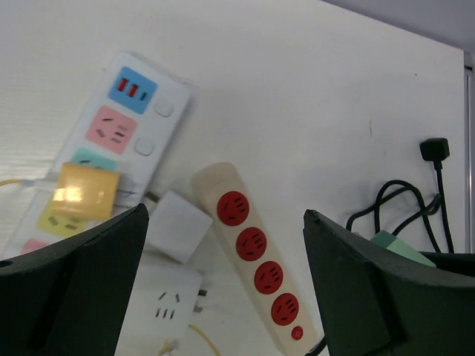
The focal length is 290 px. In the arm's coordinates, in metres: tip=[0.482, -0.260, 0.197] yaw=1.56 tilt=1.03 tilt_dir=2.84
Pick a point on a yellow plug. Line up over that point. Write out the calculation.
Yellow plug: at (84, 193)
Where the gripper would land: (167, 208)
Offset right in the image ≈ -0.070 m
Offset up in the image ≈ 0.011 m
Image right, in the arm's axes = (cos(yaw), sin(yaw)) = (cos(1.56), sin(1.56)) = (0.011, 1.000)
Image up, in the arm's axes = (-sin(yaw), cos(yaw)) = (-1.000, 0.011)
Move = offset right * image right + offset up * image up = -0.070 * (0.011, 1.000) + 0.011 * (-1.000, 0.011) = (-0.012, -0.070) m
Target = tip + move = (0.482, -0.260) + (-0.012, -0.070) = (0.470, -0.330) m
Length of the move = sqrt((-0.012)^2 + (-0.070)^2) = 0.071 m
Lined up before moving (within 0.02 m)? 0.071 >= 0.02, so no
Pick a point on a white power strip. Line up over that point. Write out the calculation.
White power strip: at (220, 189)
Where the gripper would land: (167, 208)
Offset right in the image ≈ 0.053 m
Offset up in the image ≈ 0.020 m
Image right, in the arm's axes = (cos(yaw), sin(yaw)) = (cos(1.56), sin(1.56)) = (0.011, 1.000)
Image up, in the arm's axes = (-sin(yaw), cos(yaw)) = (-1.000, 0.011)
Move = offset right * image right + offset up * image up = 0.053 * (0.011, 1.000) + 0.020 * (-1.000, 0.011) = (-0.019, 0.053) m
Target = tip + move = (0.482, -0.260) + (-0.019, 0.053) = (0.463, -0.207) m
Length of the move = sqrt((-0.019)^2 + 0.053^2) = 0.056 m
Lined up before moving (within 0.02 m)? 0.056 >= 0.02, so no
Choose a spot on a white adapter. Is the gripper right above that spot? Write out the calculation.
White adapter: at (179, 225)
Where the gripper would land: (167, 208)
Offset right in the image ≈ 0.011 m
Offset up in the image ≈ -0.017 m
Image right, in the arm's axes = (cos(yaw), sin(yaw)) = (cos(1.56), sin(1.56)) = (0.011, 1.000)
Image up, in the arm's axes = (-sin(yaw), cos(yaw)) = (-1.000, 0.011)
Move = offset right * image right + offset up * image up = 0.011 * (0.011, 1.000) + (-0.017) * (-1.000, 0.011) = (0.017, 0.011) m
Target = tip + move = (0.482, -0.260) + (0.017, 0.011) = (0.499, -0.249) m
Length of the move = sqrt(0.017^2 + 0.011^2) = 0.02025 m
Lined up (within 0.02 m)? 0.02025 >= 0.02, so no
